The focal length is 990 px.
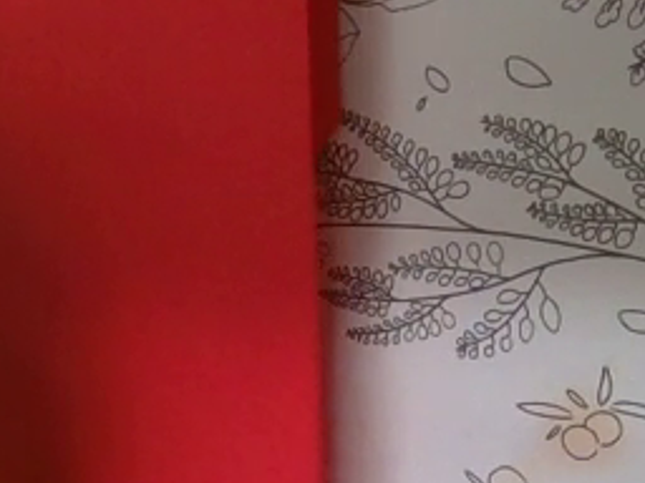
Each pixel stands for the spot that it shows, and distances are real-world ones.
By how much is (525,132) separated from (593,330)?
29 mm

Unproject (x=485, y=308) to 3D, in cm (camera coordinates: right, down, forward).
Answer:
(2.3, 1.0, 14.3)

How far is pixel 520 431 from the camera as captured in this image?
0.461 ft

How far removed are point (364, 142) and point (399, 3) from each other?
2.0cm

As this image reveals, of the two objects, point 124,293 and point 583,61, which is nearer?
point 583,61

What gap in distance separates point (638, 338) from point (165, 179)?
0.254 ft

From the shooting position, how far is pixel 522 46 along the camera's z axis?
139 mm

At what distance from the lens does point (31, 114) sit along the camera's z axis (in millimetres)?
177

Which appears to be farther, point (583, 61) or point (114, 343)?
point (114, 343)

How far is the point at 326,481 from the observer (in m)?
0.156

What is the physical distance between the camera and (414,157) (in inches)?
5.83

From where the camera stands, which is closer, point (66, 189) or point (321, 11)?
point (321, 11)

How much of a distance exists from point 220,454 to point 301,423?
17mm

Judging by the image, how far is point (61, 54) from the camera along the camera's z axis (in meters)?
0.173

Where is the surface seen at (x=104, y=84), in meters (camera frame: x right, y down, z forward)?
(-0.037, -0.026, 0.168)

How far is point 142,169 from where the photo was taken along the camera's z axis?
0.539ft

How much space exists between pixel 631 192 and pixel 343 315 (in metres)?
0.047

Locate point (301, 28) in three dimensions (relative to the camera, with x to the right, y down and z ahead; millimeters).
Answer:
(-3, -30, 148)

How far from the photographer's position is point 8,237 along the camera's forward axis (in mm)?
182

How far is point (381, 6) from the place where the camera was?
150 millimetres

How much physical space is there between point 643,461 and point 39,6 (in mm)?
124
